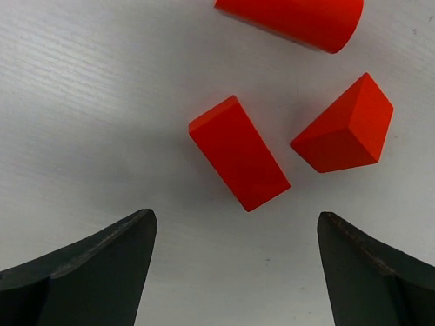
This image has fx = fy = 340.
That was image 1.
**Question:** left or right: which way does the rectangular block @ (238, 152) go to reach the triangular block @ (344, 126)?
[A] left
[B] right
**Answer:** B

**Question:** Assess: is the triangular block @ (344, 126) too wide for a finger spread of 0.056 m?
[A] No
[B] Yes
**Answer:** A

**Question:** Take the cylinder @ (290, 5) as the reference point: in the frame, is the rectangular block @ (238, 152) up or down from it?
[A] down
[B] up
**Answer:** A

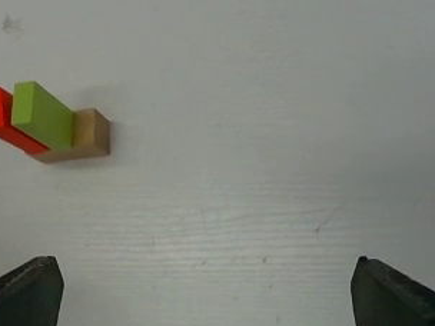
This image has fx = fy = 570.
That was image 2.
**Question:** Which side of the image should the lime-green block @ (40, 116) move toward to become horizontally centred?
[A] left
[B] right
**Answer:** B

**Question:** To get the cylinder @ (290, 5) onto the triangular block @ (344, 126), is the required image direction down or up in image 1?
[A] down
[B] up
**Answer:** A

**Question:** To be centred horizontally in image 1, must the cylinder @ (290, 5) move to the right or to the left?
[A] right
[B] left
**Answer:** B

